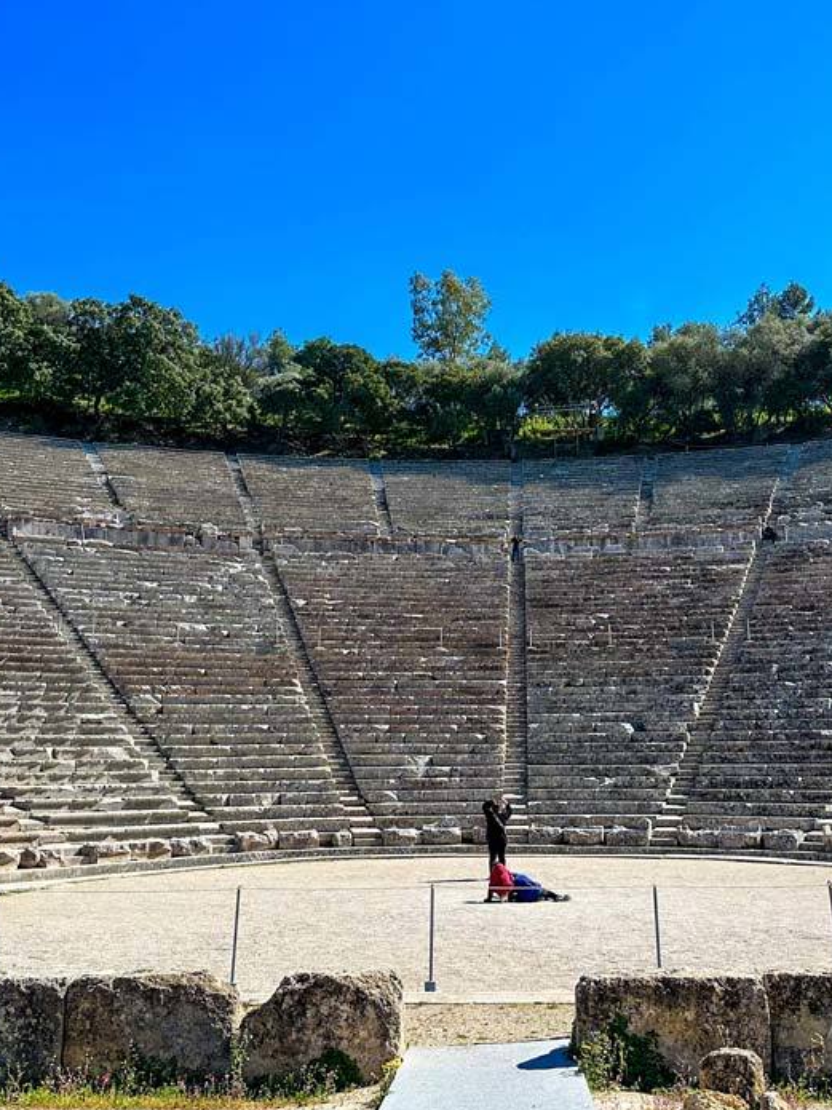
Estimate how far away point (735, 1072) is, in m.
4.969
